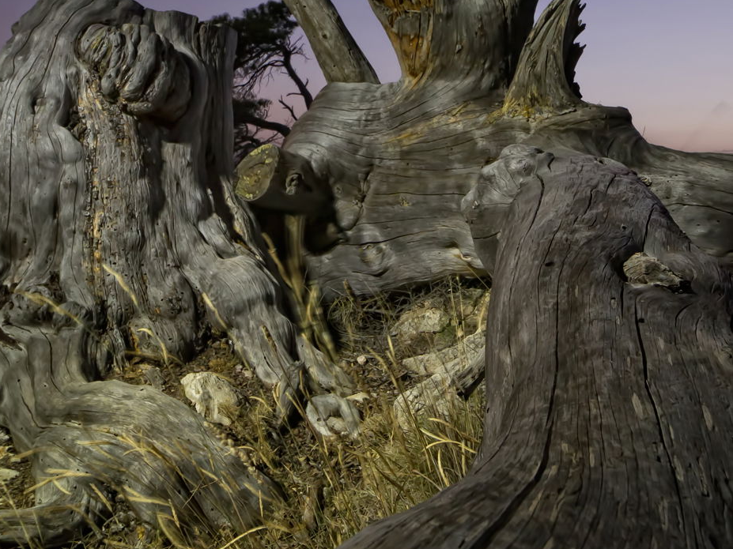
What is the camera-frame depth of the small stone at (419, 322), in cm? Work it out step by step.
Edge pixels: (390, 329), (449, 317)
Actual size across the line of sight ≈ 41.5 cm
Apparent size = √((449 - 390)² + (329 - 317)²) = 60 px
Focal length ≈ 680 px
Depth = focal length · actual size / apparent size = 680 · 41.5 / 60 = 470.3 cm
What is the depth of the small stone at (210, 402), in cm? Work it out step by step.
Edge pixels: (184, 376), (235, 415)
Actual size across the line of sight ≈ 32.5 cm
Apparent size = √((235 - 184)² + (415 - 376)²) = 64 px
Depth = focal length · actual size / apparent size = 680 · 32.5 / 64 = 345.3 cm
